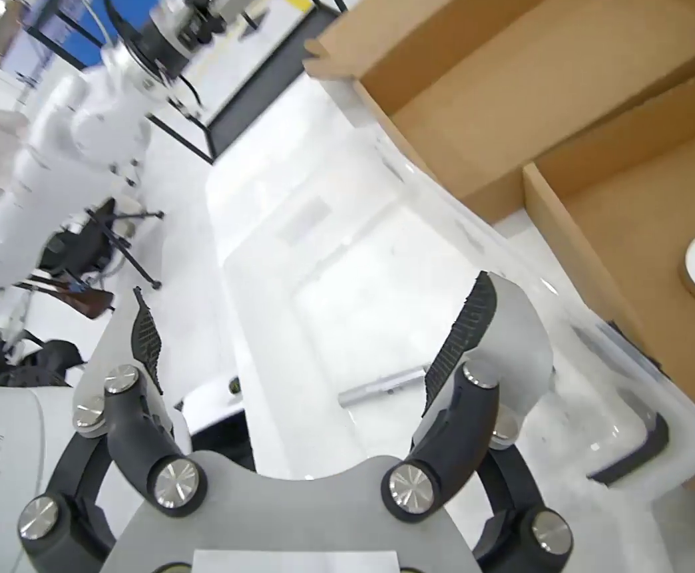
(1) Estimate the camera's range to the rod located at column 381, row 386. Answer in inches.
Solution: 12.0
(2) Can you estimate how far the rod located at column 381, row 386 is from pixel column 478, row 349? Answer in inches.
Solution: 9.1
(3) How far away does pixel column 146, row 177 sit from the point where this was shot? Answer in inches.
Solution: 105.4
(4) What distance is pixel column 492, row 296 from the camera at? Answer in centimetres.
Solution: 9.7
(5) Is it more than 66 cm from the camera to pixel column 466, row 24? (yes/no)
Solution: No.
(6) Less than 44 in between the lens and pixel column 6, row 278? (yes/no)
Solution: Yes.
